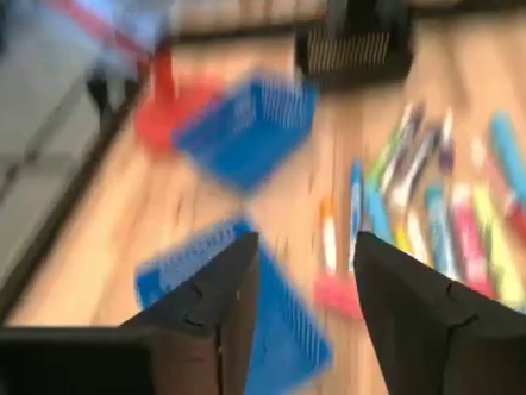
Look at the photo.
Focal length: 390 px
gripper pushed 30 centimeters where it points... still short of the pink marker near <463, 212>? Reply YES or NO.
NO
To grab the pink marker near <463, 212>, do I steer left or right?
right
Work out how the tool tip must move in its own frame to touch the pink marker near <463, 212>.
right by 16.5 centimeters, down by 9.0 centimeters, forward by 22.9 centimeters
